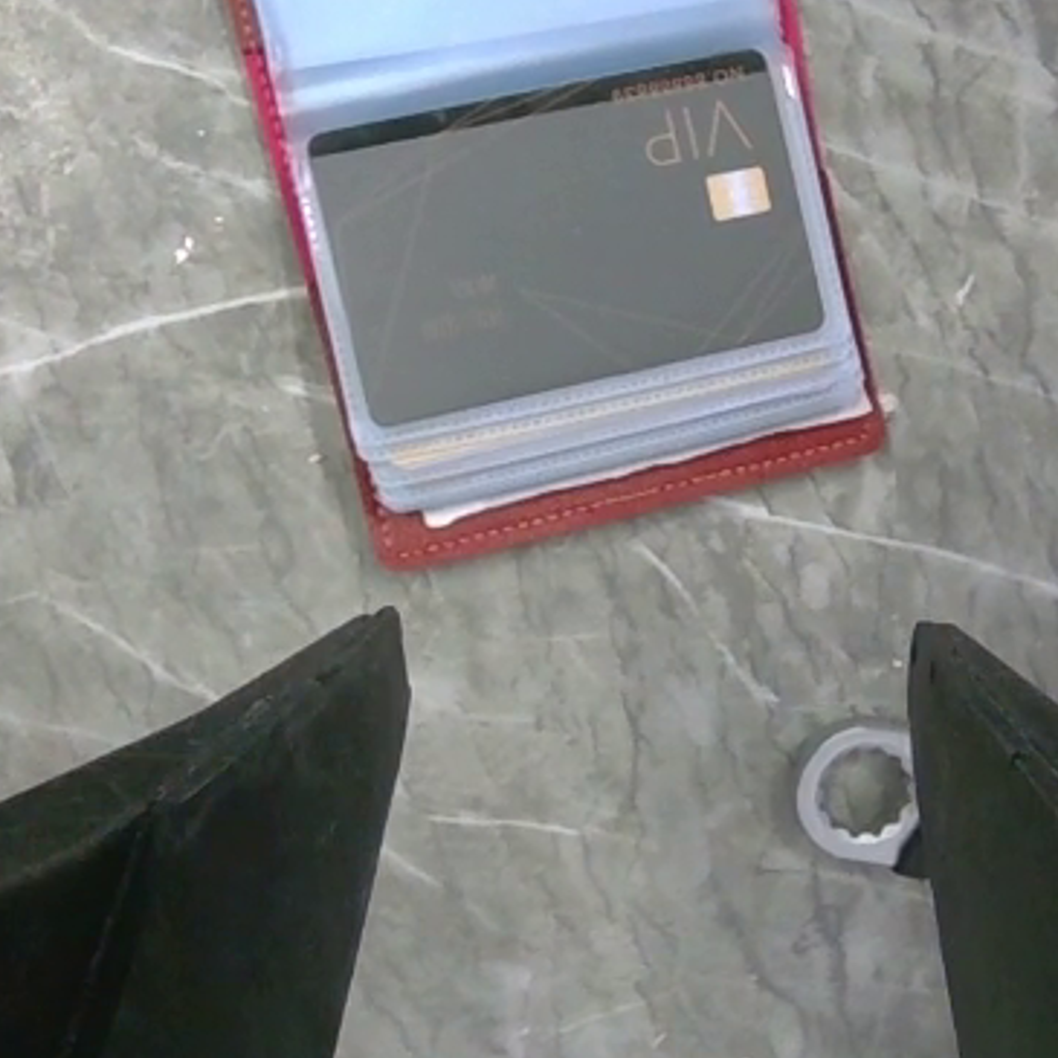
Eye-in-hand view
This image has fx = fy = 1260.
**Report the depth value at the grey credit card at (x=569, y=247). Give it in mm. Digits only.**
229

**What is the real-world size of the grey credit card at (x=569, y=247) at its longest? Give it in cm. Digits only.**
8.6

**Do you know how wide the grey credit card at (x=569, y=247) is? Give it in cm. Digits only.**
5.3

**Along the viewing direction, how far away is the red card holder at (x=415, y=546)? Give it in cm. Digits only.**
24.3

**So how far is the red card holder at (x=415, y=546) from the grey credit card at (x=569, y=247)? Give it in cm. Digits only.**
6.5

